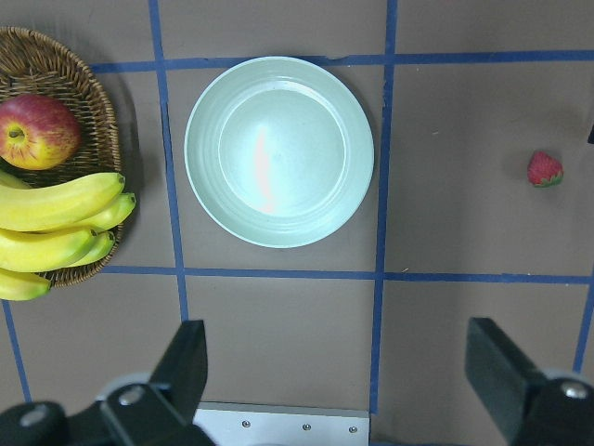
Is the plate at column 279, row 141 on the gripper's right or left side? left
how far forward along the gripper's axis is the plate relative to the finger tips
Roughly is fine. about 13 inches
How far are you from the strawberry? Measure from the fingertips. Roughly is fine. about 14 inches
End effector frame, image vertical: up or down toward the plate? up
